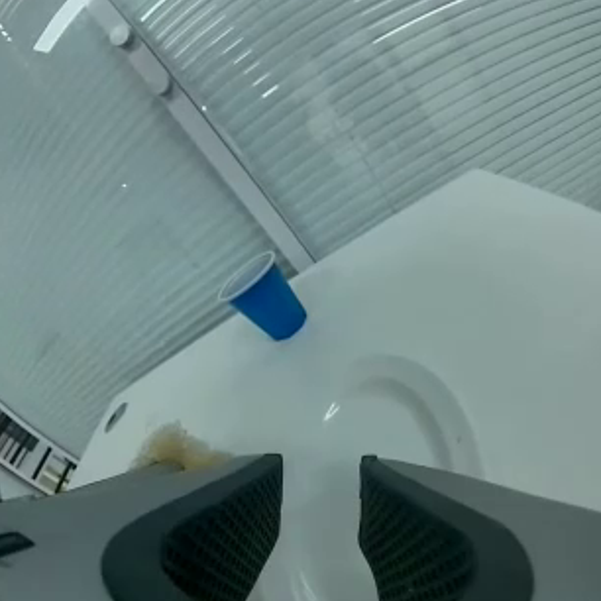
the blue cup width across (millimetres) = 54
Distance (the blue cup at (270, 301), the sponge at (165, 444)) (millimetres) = 154
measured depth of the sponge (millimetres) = 176
